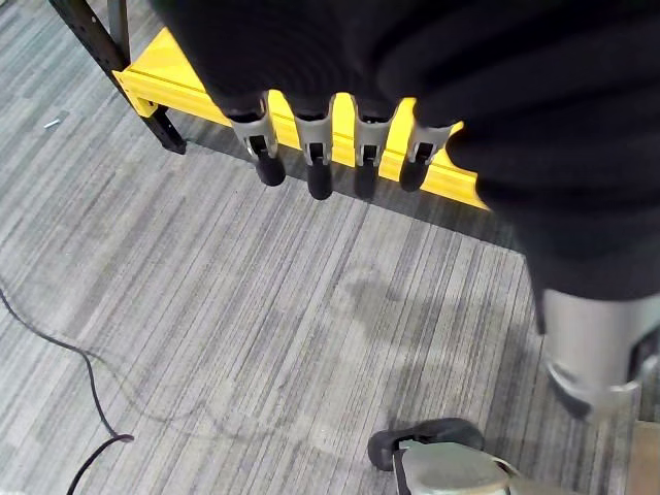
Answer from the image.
Find the real distance, not the image one, between pixel (174,154) and pixel (545,94).

~847 millimetres

From where this photo was taken, how far away is pixel (601,301)?

~101 millimetres

Depth estimate for pixel (545,94), please.

~73 millimetres

Estimate how far from the lens pixel (174,154) is.

~768 millimetres

What's the distance from my viewpoint to pixel (538,399)?

~570 millimetres

